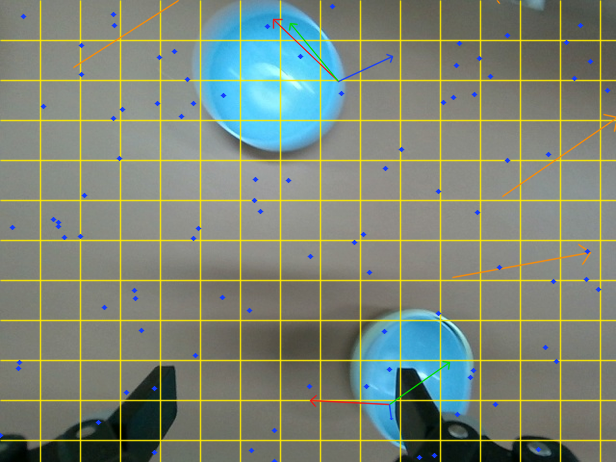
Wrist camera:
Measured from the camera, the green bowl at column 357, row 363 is forty centimetres away.
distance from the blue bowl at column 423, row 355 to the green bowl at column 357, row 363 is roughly ten centimetres
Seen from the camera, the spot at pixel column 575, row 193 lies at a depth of forty-eight centimetres.
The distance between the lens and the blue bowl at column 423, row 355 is forty-five centimetres.
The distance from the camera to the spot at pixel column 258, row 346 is forty-three centimetres.
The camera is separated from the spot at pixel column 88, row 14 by thirty-eight centimetres.
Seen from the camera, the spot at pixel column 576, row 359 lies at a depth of fifty centimetres.
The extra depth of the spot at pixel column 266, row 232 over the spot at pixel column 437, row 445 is thirty-two centimetres.
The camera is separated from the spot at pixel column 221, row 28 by thirty-six centimetres.
